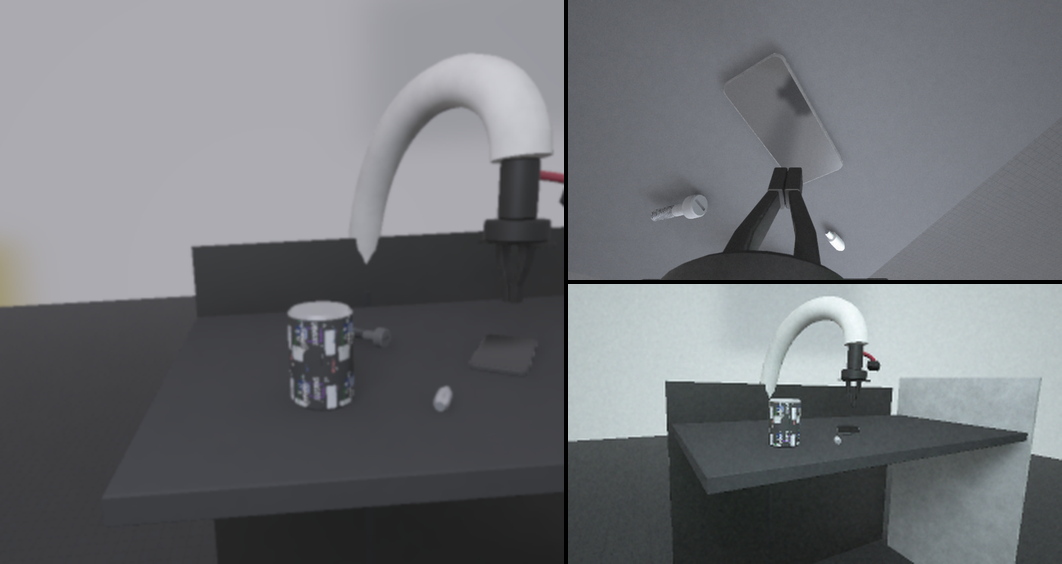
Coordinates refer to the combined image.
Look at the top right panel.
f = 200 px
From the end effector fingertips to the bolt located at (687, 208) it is 18.3 centimeters.
